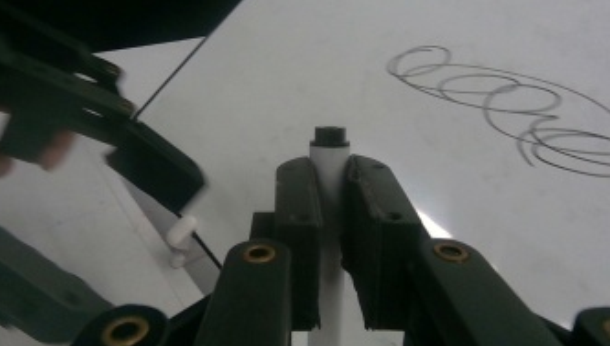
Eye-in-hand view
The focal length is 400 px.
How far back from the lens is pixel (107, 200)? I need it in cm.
30.1
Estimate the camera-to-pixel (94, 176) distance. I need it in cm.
31.7
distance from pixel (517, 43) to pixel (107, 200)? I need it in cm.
29.7
